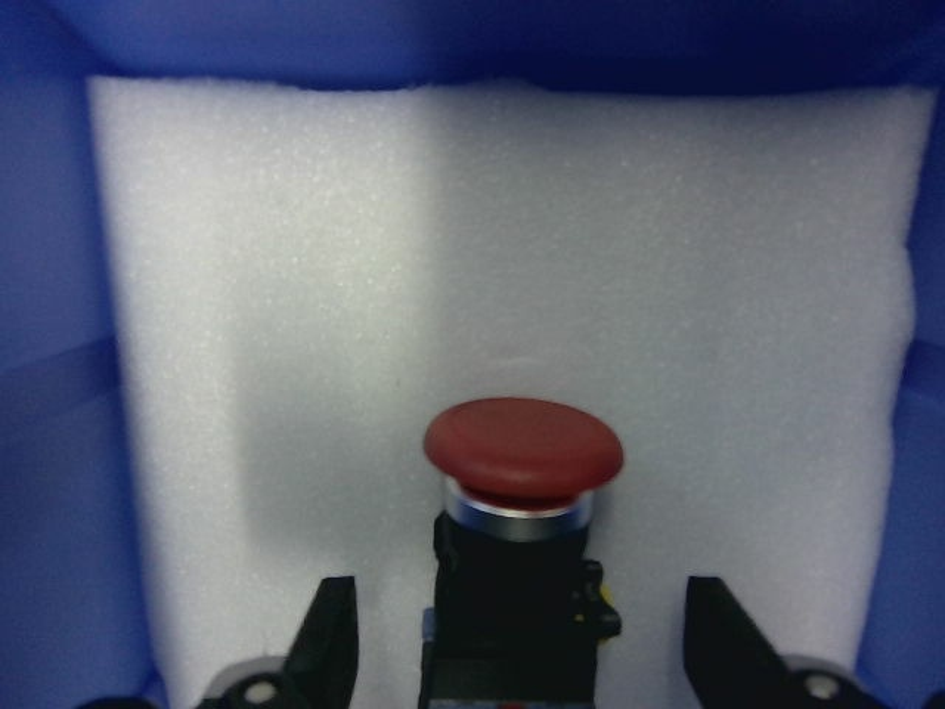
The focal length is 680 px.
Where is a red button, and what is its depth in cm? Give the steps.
Pixel: (517, 451)
Edges: (425, 448), (622, 456)
Apparent size = √((622 − 425)² + (456 − 448)²) = 197 px
Physical size ≈ 3.7 cm
Depth = focal length × physical size / apparent size = 680 × 3.7 / 197 = 12.8 cm
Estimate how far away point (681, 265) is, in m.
0.146
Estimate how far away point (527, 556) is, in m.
0.126
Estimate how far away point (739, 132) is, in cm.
14.1
